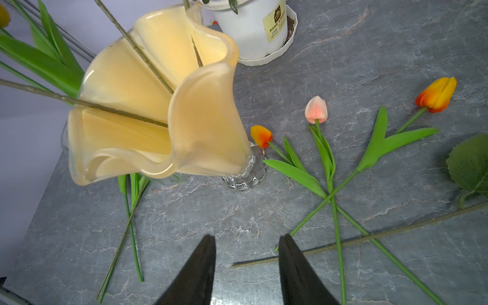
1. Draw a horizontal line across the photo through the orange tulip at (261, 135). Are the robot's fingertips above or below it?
below
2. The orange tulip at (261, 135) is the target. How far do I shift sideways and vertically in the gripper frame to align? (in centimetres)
right 2.7, down 2.6
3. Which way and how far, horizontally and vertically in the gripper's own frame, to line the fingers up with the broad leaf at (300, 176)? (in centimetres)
right 8.4, down 6.7
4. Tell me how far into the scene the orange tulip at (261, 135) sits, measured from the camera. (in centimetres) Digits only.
29.9
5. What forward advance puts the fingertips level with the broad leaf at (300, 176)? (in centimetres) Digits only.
15.8
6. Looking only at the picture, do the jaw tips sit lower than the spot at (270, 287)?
no
